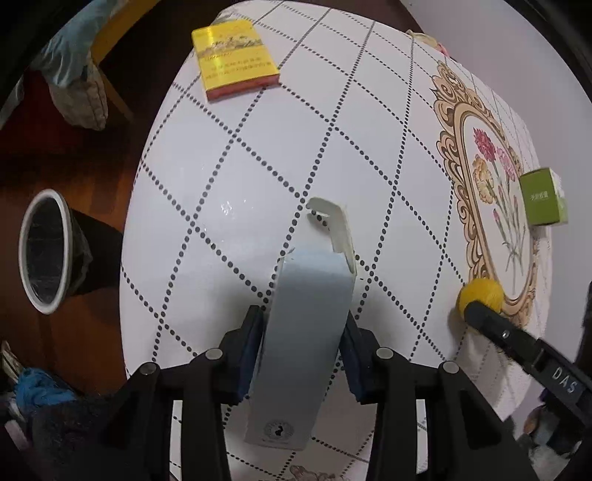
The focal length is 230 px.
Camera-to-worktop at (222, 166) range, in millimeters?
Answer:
Approx. 110mm
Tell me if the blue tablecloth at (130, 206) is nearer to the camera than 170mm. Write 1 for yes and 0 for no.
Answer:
Blue tablecloth not found
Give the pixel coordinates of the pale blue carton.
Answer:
(302, 333)
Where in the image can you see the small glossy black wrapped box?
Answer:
Can't see any small glossy black wrapped box
